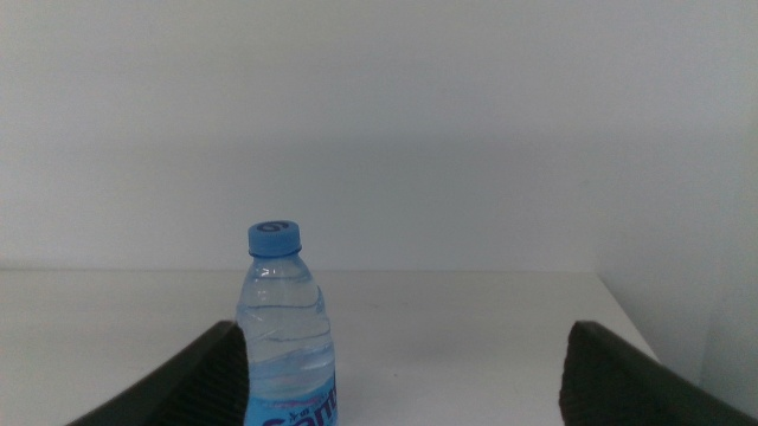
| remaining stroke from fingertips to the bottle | 180 mm |
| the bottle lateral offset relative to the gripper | left: 65 mm |
